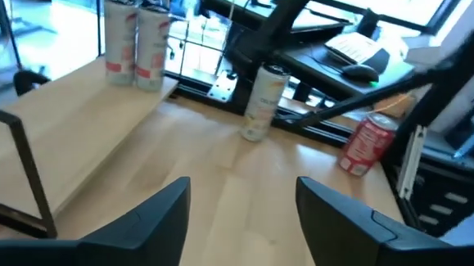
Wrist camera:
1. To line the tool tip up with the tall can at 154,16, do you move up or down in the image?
That's a move up.
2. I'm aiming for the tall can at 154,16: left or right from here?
The answer is left.
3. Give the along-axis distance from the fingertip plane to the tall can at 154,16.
The tall can at 154,16 is 39.8 centimetres ahead.
